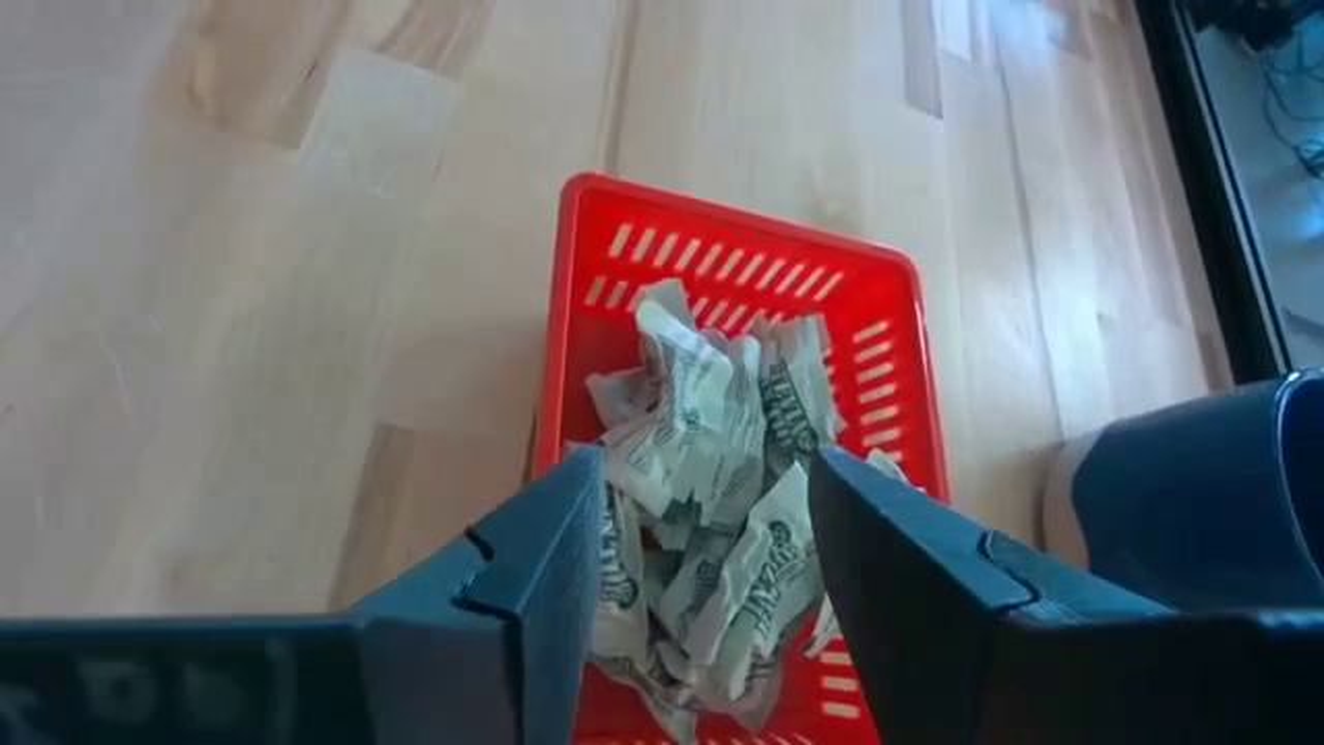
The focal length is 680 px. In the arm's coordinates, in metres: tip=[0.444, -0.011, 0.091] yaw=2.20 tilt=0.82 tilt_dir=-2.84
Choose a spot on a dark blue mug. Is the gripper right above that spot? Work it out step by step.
Dark blue mug: pixel (1184, 497)
Where the gripper would land: (582, 561)
Gap right in the image ≈ 0.186 m
Gap up in the image ≈ 0.021 m
Image right, in the arm's axes = (cos(yaw), sin(yaw)) = (cos(2.20), sin(2.20)) = (-0.589, 0.808)
Image up, in the arm's axes = (-sin(yaw), cos(yaw)) = (-0.808, -0.589)
Move = gap right * image right + gap up * image up = 0.186 * (-0.589, 0.808) + 0.021 * (-0.808, -0.589) = (-0.127, 0.138) m
New position = tip + move = (0.444, -0.011) + (-0.127, 0.138) = (0.317, 0.127) m
Distance to move = sqrt((-0.127)^2 + 0.138^2) = 0.188 m
Lined up (within 0.02 m)? 0.188 >= 0.02, so no
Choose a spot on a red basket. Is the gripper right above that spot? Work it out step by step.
Red basket: pixel (642, 236)
Where the gripper would land: (582, 561)
Gap right in the image ≈ 0.003 m
Gap up in the image ≈ 0.084 m
Image right, in the arm's axes = (cos(yaw), sin(yaw)) = (cos(2.20), sin(2.20)) = (-0.589, 0.808)
Image up, in the arm's axes = (-sin(yaw), cos(yaw)) = (-0.808, -0.589)
Move = gap right * image right + gap up * image up = 0.003 * (-0.589, 0.808) + 0.084 * (-0.808, -0.589) = (-0.070, -0.047) m
New position = tip + move = (0.444, -0.011) + (-0.070, -0.047) = (0.374, -0.058) m
Distance to move = sqrt((-0.070)^2 + (-0.047)^2) = 0.084 m
Lined up (within 0.02 m)? 0.084 >= 0.02, so no
